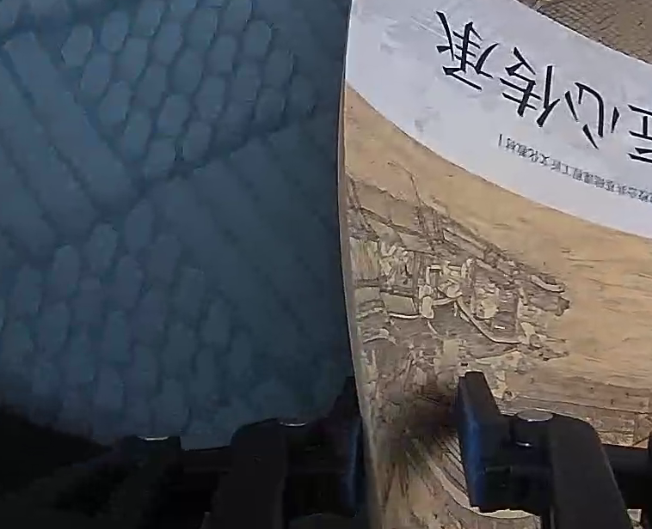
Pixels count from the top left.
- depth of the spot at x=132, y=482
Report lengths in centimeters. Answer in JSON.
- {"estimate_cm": 8.3}
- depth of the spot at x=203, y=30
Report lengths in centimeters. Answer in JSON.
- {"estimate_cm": 18.1}
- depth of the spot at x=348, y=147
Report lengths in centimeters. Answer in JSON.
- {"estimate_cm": 18.0}
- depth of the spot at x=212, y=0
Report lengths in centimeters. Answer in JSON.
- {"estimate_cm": 18.4}
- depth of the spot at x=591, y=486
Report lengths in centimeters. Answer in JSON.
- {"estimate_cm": 7.6}
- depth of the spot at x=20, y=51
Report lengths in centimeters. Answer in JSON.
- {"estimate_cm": 16.3}
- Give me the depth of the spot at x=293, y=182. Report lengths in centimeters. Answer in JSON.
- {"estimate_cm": 18.4}
